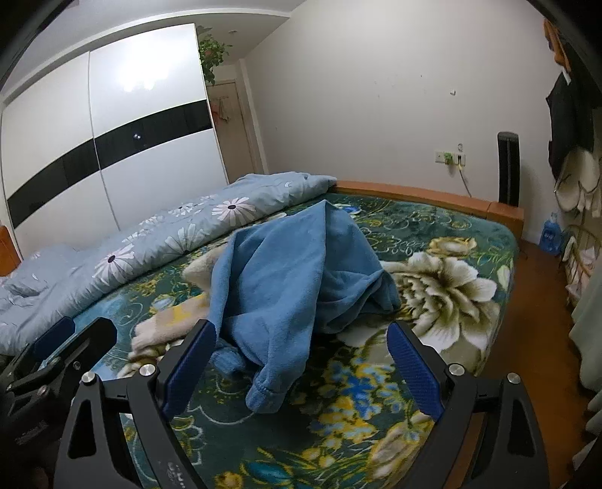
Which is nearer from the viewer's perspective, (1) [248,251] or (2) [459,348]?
(2) [459,348]

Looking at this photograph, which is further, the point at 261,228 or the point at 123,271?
the point at 123,271

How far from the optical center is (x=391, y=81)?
1.424 m

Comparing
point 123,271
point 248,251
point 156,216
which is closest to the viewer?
point 248,251

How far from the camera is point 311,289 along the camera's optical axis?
234 mm

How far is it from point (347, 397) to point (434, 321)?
0.147m

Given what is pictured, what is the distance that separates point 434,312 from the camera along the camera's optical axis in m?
0.268

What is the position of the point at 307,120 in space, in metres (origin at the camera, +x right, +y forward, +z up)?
(0.090, 2.393, 1.638)

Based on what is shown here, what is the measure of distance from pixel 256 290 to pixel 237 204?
1.818 ft

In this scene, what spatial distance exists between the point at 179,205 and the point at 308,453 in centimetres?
152.6

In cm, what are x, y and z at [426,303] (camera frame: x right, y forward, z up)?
(17.6, 28.5, -6.1)

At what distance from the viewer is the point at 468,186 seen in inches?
55.28

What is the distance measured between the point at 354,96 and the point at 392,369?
2330 mm

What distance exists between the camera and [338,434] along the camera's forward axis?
0.177m

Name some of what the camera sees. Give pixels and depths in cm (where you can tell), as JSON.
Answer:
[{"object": "water bottle", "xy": [551, 235]}, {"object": "teal floral blanket", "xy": [444, 286], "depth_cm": 30.2}, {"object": "black tower", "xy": [508, 166]}]

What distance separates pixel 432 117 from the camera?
53.30 inches

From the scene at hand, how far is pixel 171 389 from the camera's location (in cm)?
6.9

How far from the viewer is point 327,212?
13.66 inches
